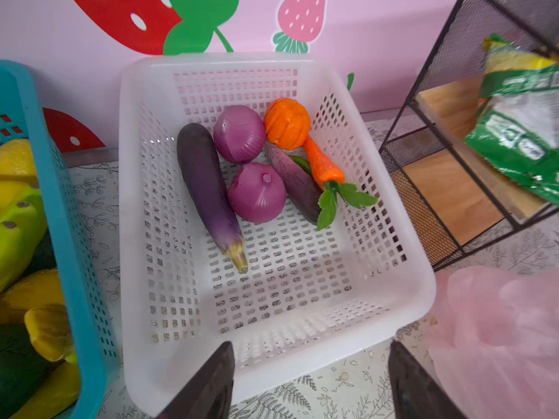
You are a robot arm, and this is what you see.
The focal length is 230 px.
Q1. Which of these two is farther away from the gripper's fingertips: the orange pumpkin or the white basket at <405, 254>?
A1. The orange pumpkin.

Q2. To put the white basket at <405, 254> where the carrot is, should it go right or left in the photo?
A2. Left.

Q3. Relative to the eggplant, tell me if the carrot is right or left in the image.
A3. Right.

Q4. Which horizontal direction does the dark long vegetable take toward the eggplant in this image, right or left?
A4. Left.

Q5. Down or up in the picture: which way must the white basket at <405, 254> go to end up at the eggplant?
A5. Up.

Q6. When the white basket at <405, 254> is moved to the dark long vegetable, is the motion up or down in the image?
A6. Up.

